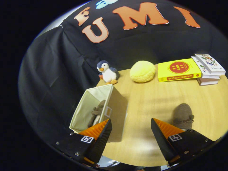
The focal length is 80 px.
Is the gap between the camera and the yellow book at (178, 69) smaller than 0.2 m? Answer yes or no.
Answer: no
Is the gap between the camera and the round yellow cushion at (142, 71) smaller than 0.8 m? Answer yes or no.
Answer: yes
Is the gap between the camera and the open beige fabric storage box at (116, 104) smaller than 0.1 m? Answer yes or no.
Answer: no
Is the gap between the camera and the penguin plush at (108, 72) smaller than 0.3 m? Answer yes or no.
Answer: no
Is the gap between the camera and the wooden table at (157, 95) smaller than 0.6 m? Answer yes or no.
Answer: yes
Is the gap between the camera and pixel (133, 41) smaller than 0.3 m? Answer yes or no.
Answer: no
